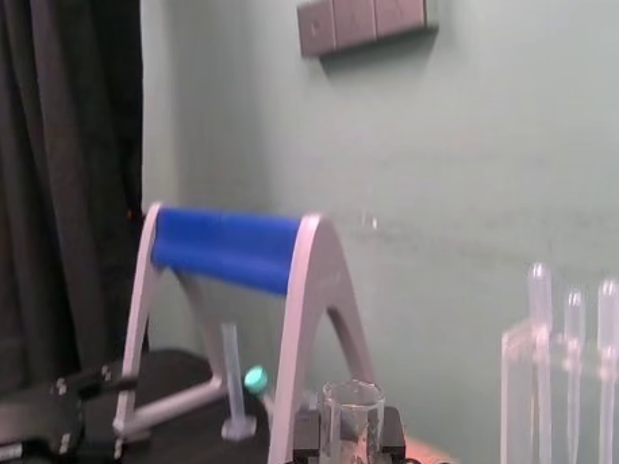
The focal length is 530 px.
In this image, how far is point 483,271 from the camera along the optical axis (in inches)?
30.03

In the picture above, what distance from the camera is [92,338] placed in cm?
100.0

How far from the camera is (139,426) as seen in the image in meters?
0.657

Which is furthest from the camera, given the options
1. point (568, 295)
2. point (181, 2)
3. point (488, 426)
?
point (181, 2)

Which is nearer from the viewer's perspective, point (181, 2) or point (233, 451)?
point (233, 451)

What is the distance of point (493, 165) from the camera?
0.727 metres

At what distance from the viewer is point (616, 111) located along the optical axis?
0.603 meters

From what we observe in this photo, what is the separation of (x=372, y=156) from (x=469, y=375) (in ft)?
1.247

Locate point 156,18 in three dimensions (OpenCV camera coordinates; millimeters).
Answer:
(-386, -538, 1345)

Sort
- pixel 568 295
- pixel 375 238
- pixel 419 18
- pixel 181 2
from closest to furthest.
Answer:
pixel 568 295 < pixel 419 18 < pixel 375 238 < pixel 181 2

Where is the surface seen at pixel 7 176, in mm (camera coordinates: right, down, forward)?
(-587, -107, 1034)

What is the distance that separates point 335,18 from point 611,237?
518mm

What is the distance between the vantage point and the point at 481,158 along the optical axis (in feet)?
2.420

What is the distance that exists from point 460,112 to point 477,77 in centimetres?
5.3

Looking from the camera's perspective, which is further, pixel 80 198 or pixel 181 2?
pixel 181 2

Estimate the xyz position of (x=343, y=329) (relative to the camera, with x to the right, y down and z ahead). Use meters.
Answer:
(0.032, 0.090, 0.493)

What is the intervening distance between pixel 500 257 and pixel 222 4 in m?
0.788

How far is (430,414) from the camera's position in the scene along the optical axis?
873 millimetres

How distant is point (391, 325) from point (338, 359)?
0.497 ft

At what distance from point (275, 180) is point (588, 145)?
0.610 metres

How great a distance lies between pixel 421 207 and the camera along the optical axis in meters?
0.827

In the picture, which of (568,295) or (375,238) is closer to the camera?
(568,295)

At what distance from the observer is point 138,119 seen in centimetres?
123.7
